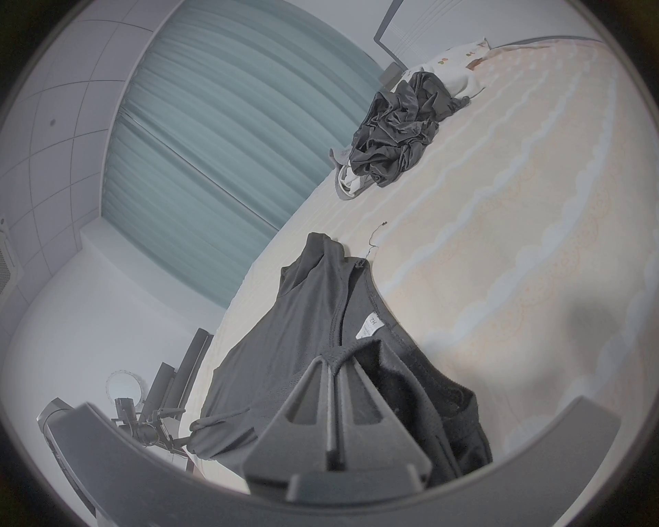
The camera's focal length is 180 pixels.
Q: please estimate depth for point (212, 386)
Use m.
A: Roughly 0.411m from the viewpoint.
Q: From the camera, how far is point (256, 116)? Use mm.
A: Its depth is about 1148mm.
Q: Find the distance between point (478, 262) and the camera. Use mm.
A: Looks like 107mm.
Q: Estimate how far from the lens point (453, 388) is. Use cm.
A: 7.1cm from the camera.
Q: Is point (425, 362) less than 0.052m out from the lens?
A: no
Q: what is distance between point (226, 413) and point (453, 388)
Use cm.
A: I'd say 40.0cm.
